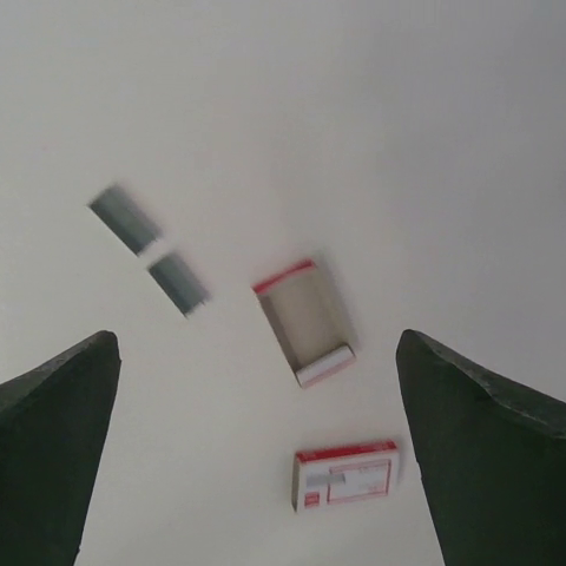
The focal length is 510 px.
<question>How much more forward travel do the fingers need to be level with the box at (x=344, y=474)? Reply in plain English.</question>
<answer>The remaining forward travel before the fingers are even with the box at (x=344, y=474) is 27 millimetres.</answer>
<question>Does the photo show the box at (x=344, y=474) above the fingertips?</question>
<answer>No.</answer>
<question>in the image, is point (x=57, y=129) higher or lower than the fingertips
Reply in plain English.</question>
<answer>In the image, point (x=57, y=129) appears higher than the fingertips.</answer>
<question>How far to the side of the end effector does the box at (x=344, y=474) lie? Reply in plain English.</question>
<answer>I need to move sideways to line up with the box at (x=344, y=474), and the move is 53 millimetres to the right.</answer>
